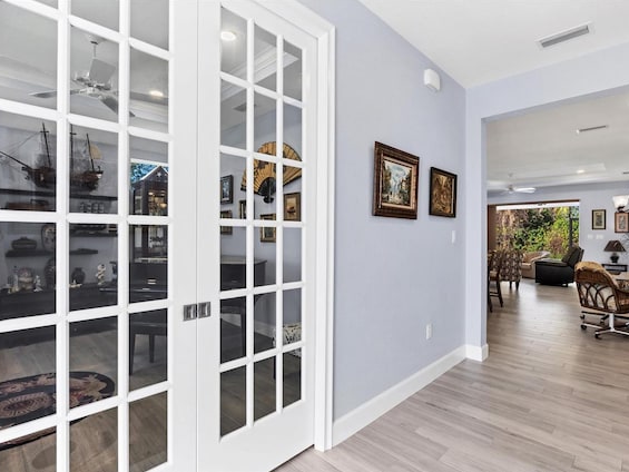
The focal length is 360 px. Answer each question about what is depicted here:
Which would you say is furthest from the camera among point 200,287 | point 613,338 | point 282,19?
point 613,338

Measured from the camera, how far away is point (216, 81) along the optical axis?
62.6 inches

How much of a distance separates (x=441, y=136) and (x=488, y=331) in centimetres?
284

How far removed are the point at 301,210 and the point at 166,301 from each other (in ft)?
2.79

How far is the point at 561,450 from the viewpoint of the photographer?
208 cm

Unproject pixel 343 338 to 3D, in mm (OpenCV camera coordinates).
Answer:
(175, 627, 2189)

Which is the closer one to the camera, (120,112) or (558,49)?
(120,112)

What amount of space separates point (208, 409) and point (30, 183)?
3.66 ft

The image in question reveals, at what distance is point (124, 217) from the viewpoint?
52.6 inches

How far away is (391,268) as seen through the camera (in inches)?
102

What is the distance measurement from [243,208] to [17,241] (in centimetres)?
86

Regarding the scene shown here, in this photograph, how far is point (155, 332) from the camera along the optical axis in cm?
144

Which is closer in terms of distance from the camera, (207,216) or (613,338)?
(207,216)

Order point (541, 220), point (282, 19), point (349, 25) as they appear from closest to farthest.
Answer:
1. point (282, 19)
2. point (349, 25)
3. point (541, 220)

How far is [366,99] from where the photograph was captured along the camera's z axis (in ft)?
7.69

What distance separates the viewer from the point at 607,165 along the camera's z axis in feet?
24.5

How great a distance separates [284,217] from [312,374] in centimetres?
91

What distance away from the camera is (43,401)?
1171 mm

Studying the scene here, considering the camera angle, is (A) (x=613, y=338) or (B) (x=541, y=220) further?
(B) (x=541, y=220)

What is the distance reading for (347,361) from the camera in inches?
87.3

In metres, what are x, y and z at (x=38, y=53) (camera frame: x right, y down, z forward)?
(-0.89, -0.59, 1.15)

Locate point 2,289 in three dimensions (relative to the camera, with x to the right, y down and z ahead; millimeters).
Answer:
(-963, 167, 1102)

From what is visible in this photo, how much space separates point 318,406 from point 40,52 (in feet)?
6.63
